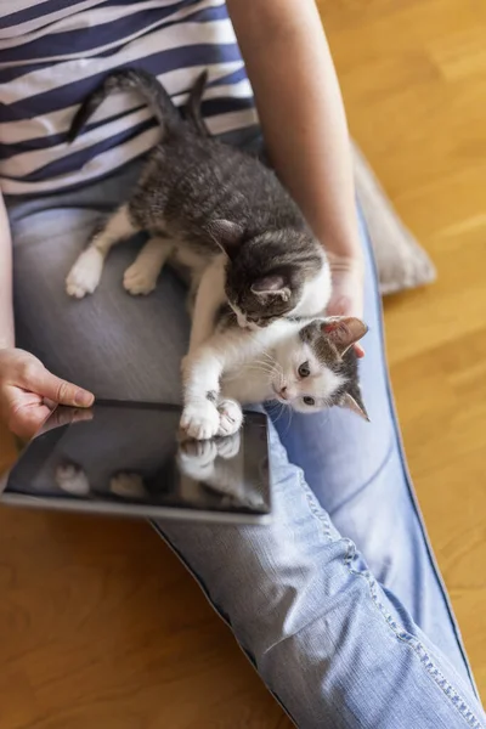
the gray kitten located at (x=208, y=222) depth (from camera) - 37.3 inches
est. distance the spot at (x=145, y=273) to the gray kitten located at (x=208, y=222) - 3.0 inches
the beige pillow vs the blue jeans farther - The beige pillow
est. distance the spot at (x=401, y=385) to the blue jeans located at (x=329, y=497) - 10.0 inches
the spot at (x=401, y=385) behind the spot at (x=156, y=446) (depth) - 13.9 inches
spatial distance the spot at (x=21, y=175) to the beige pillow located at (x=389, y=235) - 18.2 inches
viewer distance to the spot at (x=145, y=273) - 38.0 inches
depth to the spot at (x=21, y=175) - 38.1 inches
